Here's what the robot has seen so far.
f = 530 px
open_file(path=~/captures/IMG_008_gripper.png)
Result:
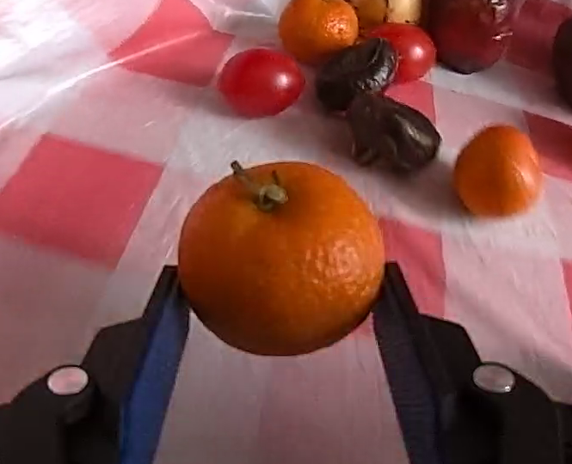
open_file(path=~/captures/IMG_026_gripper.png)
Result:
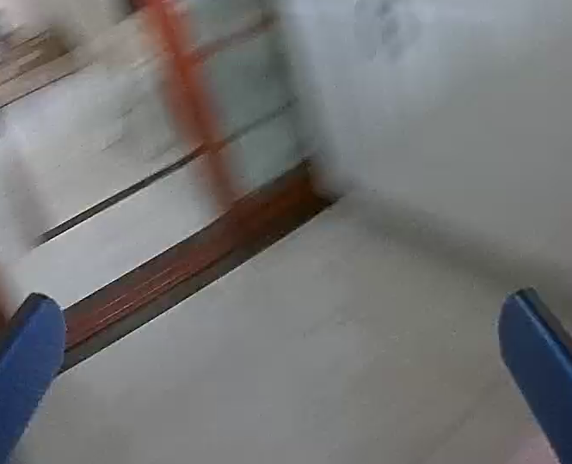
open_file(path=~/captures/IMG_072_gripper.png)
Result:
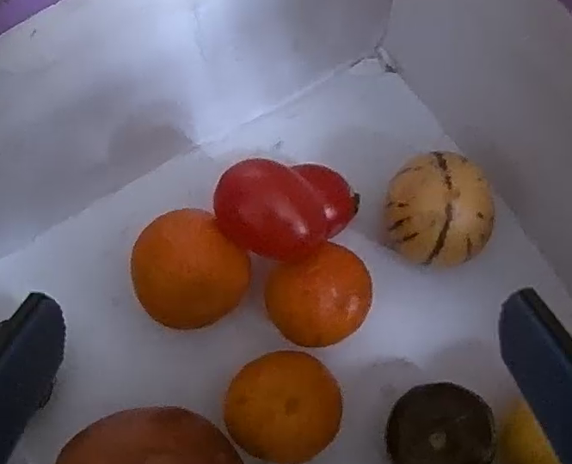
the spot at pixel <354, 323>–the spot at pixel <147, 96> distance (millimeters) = 114
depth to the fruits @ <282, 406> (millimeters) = 167
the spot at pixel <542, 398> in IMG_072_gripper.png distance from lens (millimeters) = 91
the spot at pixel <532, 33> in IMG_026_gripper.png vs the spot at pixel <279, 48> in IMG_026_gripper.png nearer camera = spot at pixel <532, 33> in IMG_026_gripper.png
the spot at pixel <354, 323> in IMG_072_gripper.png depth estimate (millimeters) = 191
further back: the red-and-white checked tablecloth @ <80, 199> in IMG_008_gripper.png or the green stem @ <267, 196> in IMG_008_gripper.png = red-and-white checked tablecloth
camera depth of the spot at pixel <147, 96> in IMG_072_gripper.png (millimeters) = 191
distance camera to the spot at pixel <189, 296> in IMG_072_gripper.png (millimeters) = 178
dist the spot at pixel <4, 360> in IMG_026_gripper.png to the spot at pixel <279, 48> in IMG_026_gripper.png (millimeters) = 1480
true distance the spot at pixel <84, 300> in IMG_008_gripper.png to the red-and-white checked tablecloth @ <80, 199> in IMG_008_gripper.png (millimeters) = 44
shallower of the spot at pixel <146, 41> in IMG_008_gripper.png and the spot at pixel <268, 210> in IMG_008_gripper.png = spot at pixel <268, 210> in IMG_008_gripper.png
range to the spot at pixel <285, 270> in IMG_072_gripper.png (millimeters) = 196
